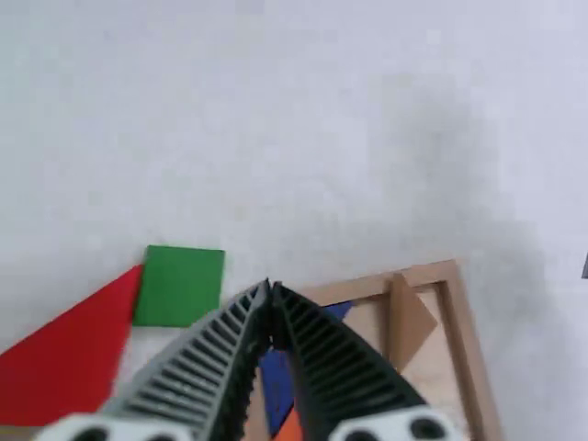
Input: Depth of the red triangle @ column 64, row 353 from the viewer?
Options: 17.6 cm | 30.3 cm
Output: 17.6 cm
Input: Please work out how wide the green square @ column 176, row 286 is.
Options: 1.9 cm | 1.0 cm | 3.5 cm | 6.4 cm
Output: 3.5 cm
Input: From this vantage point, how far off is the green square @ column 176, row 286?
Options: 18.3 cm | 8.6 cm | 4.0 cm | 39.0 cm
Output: 18.3 cm
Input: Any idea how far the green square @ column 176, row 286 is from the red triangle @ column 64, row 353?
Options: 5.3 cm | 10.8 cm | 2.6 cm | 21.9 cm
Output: 5.3 cm
